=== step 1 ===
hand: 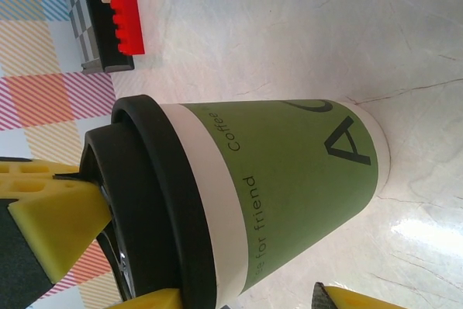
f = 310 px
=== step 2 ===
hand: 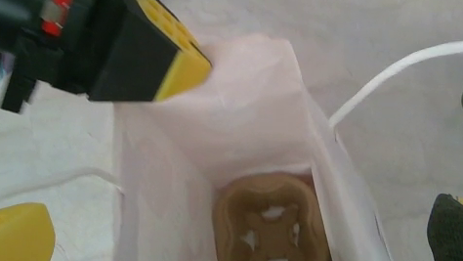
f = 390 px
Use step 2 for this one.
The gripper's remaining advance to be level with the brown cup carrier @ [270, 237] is 20.6 centimeters.
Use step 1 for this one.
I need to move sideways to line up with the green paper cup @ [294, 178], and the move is 1.6 centimeters to the right.
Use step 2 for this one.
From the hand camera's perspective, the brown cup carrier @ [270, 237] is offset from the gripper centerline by 24.2 centimeters down.
